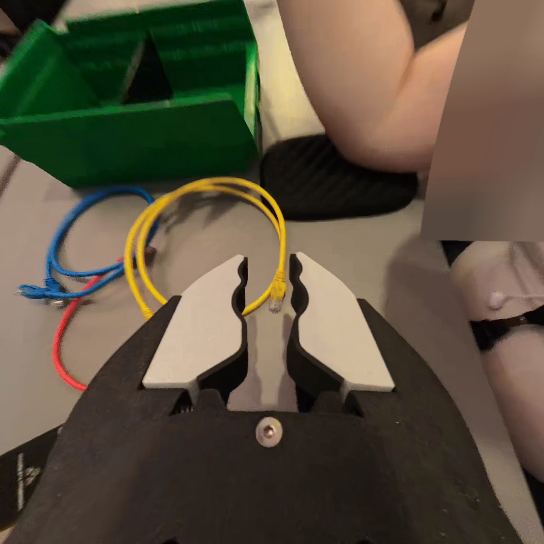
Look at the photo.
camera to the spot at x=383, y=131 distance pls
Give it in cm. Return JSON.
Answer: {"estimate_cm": 22.4}
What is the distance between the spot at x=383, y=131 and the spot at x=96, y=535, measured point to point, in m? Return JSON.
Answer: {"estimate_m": 0.295}
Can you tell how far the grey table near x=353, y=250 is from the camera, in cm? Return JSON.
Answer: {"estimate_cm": 25.1}
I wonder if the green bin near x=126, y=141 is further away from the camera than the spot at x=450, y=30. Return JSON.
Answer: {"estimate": false}
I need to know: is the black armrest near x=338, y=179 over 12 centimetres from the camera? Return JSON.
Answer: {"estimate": true}
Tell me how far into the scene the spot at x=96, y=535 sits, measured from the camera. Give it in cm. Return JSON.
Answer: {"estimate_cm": 3.7}
